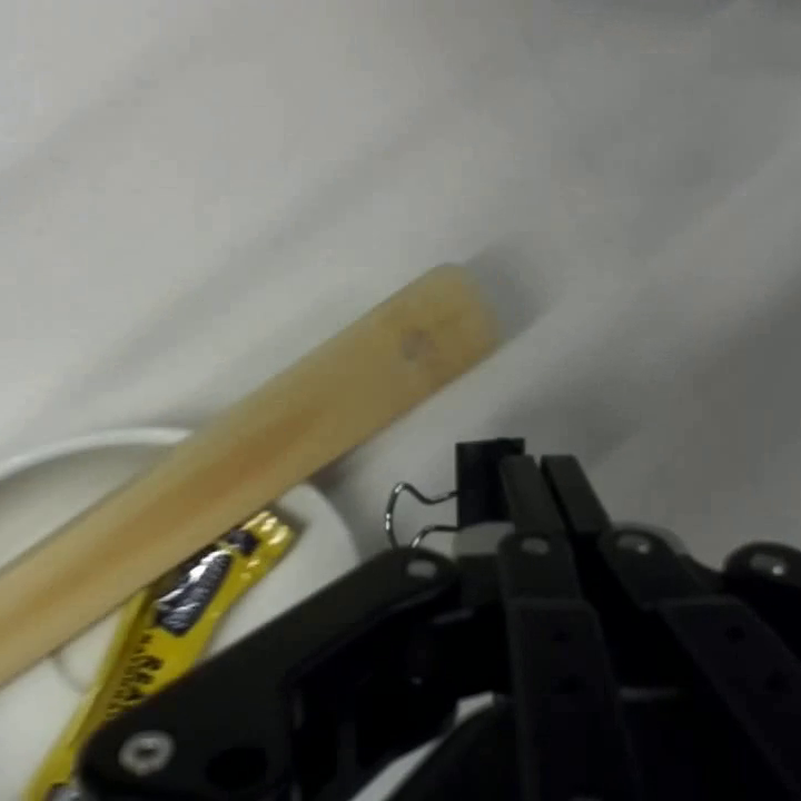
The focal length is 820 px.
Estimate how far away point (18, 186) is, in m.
0.173
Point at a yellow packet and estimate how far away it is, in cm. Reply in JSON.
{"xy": [167, 633], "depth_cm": 19.8}
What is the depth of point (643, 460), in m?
0.263
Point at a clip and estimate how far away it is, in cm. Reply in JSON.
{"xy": [483, 477], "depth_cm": 18.8}
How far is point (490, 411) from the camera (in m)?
0.235
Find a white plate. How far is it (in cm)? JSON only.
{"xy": [13, 488], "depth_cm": 18.3}
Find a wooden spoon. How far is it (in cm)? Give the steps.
Location: (236, 456)
Edge pixels: (67, 525), (120, 603)
Size in pixels = sqrt((120 - 67)^2 + (603 - 525)^2) = 94 px
Real size: about 2.1 cm
Depth = focal length * real size / size in pixels = 820 * 2.1 / 94 = 18.3 cm
